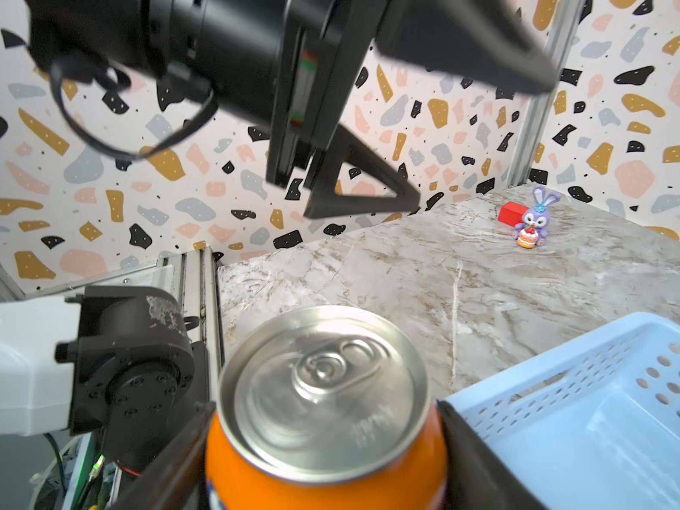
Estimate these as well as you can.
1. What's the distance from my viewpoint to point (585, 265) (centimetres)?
roughly 44.1 centimetres
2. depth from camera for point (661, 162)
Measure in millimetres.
roughly 496 millimetres
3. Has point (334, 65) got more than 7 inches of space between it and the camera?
nope
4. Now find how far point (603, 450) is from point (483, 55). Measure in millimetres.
roughly 317 millimetres
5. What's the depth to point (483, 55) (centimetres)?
roughly 9.4 centimetres
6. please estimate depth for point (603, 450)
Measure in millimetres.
roughly 250 millimetres
